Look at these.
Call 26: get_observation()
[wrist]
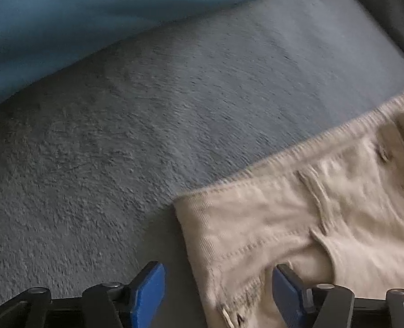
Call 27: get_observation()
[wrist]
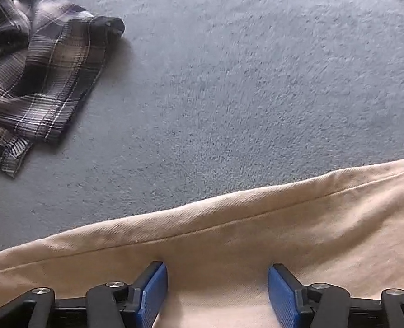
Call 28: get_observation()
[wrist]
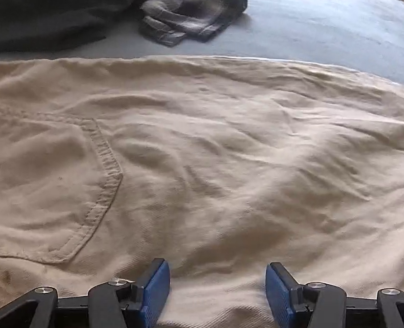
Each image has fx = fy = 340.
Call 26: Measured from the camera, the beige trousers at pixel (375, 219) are 22.6 cm away.
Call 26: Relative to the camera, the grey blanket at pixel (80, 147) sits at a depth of 19.7 cm.
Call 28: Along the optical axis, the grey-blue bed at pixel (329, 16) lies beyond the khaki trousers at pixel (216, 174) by 27.3 cm.
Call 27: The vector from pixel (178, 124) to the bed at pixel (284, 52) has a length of 10.1 cm.
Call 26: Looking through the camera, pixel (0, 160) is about 18.2 cm away.
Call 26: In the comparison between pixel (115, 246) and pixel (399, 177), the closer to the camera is pixel (115, 246).
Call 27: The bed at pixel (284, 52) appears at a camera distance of 24.1 cm.
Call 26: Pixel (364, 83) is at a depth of 27.0 cm.
